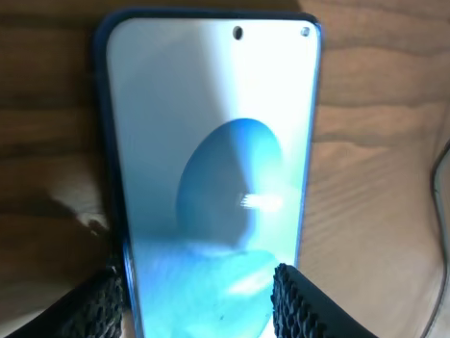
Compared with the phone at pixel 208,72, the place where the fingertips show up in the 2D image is lower.
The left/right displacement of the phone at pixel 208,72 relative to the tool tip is 0.3 cm to the right.
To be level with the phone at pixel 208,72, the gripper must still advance 1.7 cm.
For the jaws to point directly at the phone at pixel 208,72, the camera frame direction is up.
